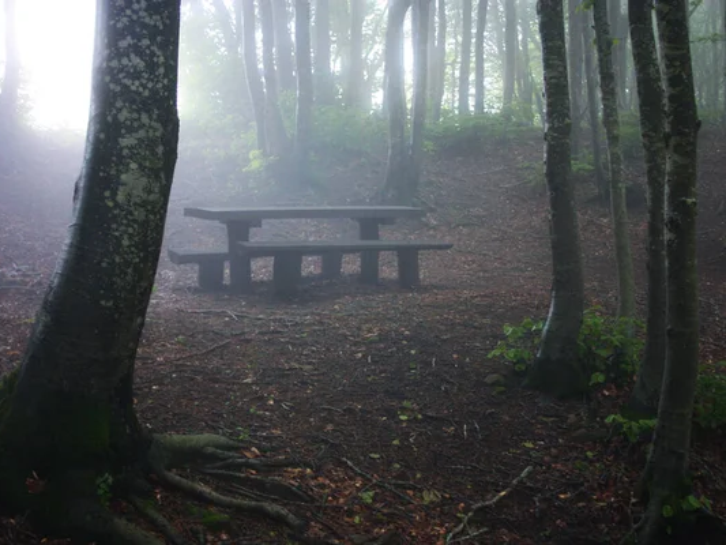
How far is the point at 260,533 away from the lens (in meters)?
3.98

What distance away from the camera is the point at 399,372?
21.6 ft

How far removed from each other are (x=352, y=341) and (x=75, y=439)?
160 inches

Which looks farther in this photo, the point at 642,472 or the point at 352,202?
the point at 352,202

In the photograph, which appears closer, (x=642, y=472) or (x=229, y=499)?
(x=229, y=499)

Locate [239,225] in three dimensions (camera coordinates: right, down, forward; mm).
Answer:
(-1924, -729, 10277)

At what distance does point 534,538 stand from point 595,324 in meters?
2.52

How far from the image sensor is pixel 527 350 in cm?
668

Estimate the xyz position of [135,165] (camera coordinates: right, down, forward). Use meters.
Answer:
(-1.26, -0.59, 3.67)

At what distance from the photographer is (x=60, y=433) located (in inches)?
142

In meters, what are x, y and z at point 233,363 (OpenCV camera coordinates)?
(-1.29, 0.90, 6.59)

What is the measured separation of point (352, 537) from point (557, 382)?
282 centimetres

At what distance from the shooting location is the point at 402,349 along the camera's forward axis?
712 cm

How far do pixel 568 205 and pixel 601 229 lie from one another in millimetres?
8381

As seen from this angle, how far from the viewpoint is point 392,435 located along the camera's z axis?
5525 millimetres

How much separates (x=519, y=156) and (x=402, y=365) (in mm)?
13526

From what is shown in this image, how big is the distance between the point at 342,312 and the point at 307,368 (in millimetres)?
2155

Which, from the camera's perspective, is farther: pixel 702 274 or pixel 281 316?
pixel 702 274

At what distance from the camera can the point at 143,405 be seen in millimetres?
5236

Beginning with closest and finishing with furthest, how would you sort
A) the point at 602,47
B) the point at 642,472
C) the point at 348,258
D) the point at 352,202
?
the point at 642,472
the point at 602,47
the point at 348,258
the point at 352,202

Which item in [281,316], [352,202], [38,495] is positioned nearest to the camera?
[38,495]

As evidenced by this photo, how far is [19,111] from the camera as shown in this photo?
66.0 ft

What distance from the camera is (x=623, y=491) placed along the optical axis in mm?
4901
